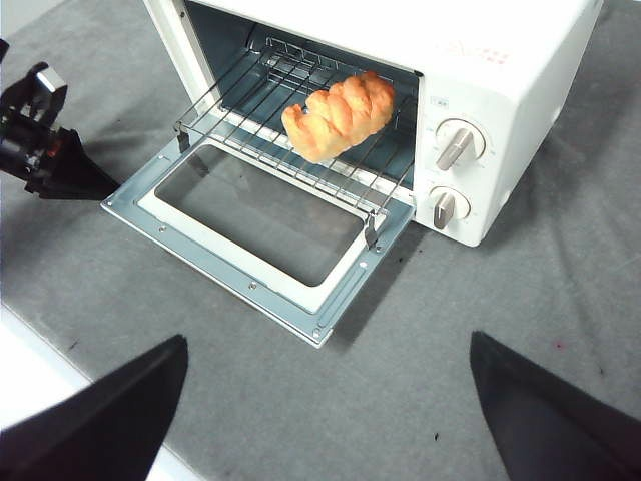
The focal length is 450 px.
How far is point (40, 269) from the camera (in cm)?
49.8
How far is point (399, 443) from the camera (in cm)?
36.3
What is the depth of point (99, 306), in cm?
46.4
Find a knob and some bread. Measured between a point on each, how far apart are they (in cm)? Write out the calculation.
Knob: at (459, 139), depth ≈ 31.0 cm
Bread: at (351, 112), depth ≈ 40.2 cm
Difference in the image plane ≈ 8.2 cm
Depth difference = 40.2 - 31.0 = 9.2 cm
Straight-line distance = sqrt(difference in the image plane^2 + depth difference^2) = sqrt(8.2^2 + 9.2^2) = 12.3 cm
